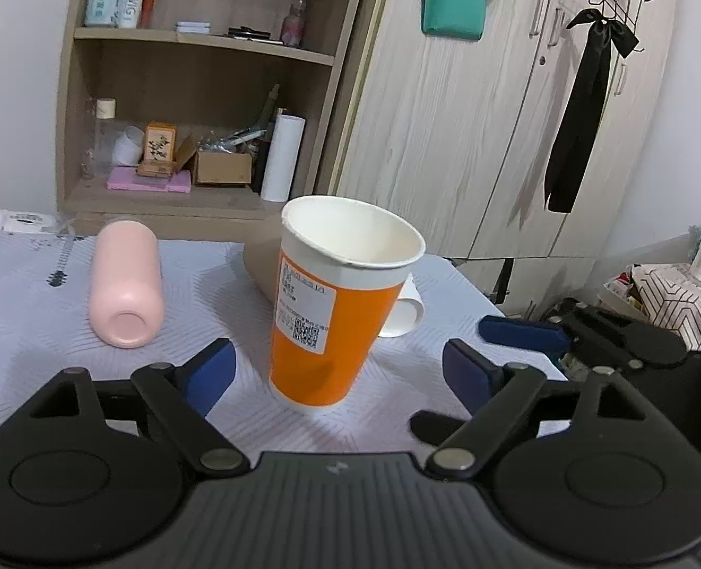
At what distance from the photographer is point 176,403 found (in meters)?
0.079

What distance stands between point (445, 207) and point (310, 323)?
670 mm

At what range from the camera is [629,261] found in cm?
117.3

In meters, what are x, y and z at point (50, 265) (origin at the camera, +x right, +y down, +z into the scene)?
(-0.291, -0.012, 0.304)

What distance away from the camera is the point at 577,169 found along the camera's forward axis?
2.455 ft

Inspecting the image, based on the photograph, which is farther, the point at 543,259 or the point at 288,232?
the point at 543,259

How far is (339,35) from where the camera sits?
1.976 ft

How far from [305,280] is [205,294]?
181mm

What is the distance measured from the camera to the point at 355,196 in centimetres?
72.1

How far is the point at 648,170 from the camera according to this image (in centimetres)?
107.6

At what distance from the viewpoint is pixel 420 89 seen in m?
0.642

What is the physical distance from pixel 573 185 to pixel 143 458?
3.040ft

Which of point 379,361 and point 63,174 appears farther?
point 63,174

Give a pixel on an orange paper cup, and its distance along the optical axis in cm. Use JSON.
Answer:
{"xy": [325, 317], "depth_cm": 21.3}

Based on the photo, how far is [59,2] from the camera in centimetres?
54.8

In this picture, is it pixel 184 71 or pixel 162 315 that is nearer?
pixel 162 315

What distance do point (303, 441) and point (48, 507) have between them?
218 mm

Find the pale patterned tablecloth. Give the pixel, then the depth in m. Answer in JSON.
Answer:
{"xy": [39, 365], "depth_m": 0.214}

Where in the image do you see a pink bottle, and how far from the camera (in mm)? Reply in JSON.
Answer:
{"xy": [126, 291], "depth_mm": 240}

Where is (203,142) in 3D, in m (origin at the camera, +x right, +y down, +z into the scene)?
(-0.329, -0.314, 0.802)
